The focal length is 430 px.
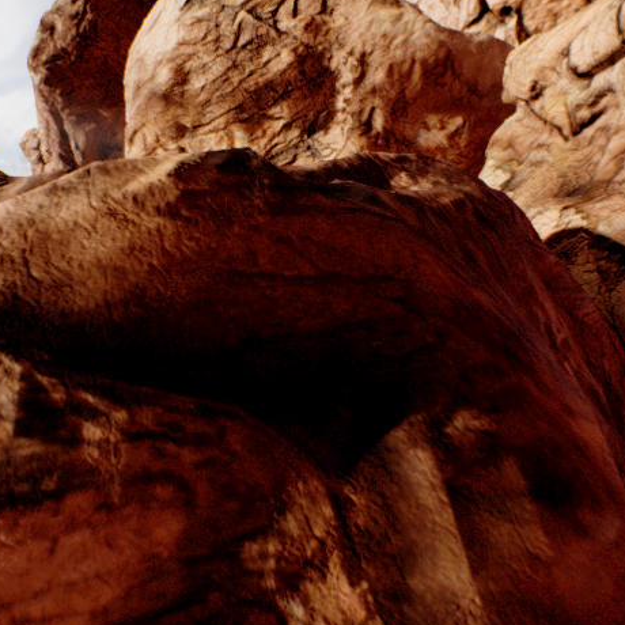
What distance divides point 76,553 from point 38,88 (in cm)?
5410

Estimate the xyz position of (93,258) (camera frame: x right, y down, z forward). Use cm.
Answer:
(-232, -57, 433)

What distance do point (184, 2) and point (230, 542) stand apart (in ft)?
125

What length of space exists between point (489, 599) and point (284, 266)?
11.8 ft

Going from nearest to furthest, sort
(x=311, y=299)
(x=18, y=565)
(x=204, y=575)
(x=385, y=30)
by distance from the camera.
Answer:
(x=18, y=565) → (x=204, y=575) → (x=311, y=299) → (x=385, y=30)

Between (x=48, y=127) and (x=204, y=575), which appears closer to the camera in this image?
(x=204, y=575)

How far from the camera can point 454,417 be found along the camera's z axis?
16.3 ft

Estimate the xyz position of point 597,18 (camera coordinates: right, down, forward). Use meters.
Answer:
(10.26, -10.79, 16.68)

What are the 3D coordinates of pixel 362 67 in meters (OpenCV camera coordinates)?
(3.04, -15.68, 27.54)

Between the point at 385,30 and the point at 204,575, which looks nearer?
the point at 204,575

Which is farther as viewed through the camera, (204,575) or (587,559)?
(587,559)

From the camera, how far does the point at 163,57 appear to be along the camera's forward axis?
2829 centimetres

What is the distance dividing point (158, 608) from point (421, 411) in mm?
3162

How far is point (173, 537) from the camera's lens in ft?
13.2

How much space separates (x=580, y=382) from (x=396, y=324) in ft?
14.6

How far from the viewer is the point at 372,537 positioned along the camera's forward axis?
4306 millimetres

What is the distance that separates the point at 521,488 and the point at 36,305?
206 inches

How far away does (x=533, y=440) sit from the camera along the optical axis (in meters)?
5.23

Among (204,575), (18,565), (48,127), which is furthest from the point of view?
(48,127)

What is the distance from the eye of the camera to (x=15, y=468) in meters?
3.71

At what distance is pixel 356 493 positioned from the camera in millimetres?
4489

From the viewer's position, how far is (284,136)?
94.0ft

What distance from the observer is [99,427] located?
4.10 m
